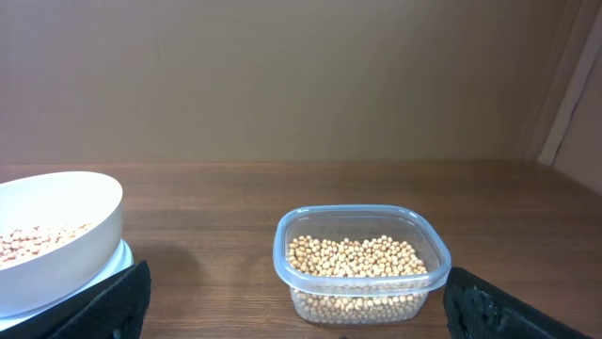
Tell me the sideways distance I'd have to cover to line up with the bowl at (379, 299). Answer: 7.0 cm right
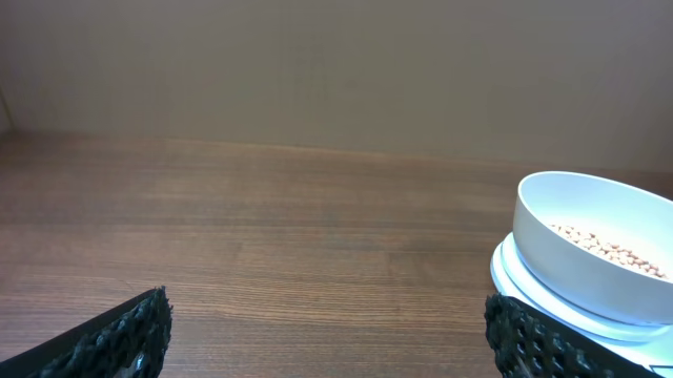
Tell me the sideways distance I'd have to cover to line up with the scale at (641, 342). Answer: 24.6 cm right
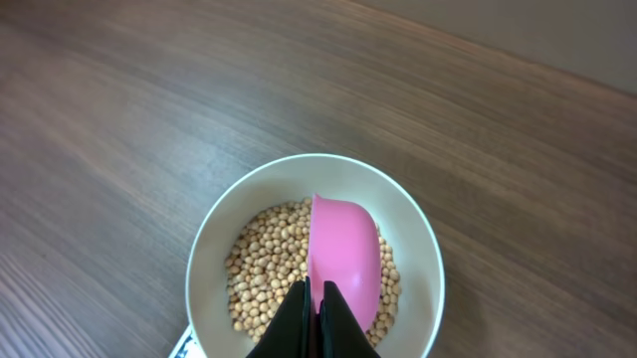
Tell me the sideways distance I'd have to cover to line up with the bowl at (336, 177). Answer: 1.6 cm right
